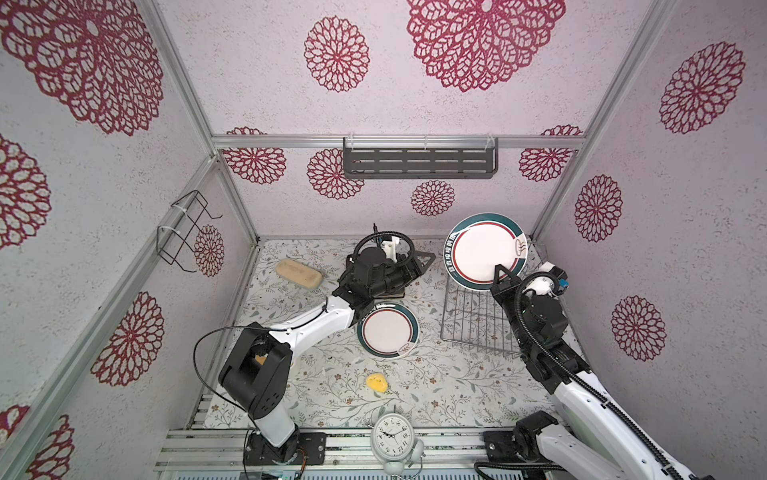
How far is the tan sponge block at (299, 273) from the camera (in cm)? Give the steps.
Actual size ≈ 18.8 cm
Edge pixels: (275, 265), (323, 281)
Apparent size = √((323 − 275)² + (281 − 265)²) = 51 px
Focal length ≈ 300 px
Distance from the camera = focal length × actual size ÷ apparent size = 300 × 18.8 ÷ 51 = 110.6 cm
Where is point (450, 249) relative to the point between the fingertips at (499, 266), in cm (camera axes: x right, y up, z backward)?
-10.8, 4.4, -5.2
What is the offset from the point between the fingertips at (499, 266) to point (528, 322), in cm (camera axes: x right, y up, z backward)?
-2.1, -10.2, 19.0
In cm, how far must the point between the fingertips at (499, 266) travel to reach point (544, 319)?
22.5
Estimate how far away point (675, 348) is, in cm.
69.7
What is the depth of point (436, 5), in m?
0.70
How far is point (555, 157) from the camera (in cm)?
101.4
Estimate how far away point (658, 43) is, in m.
0.73
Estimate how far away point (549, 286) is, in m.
0.63
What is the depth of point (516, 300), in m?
0.56
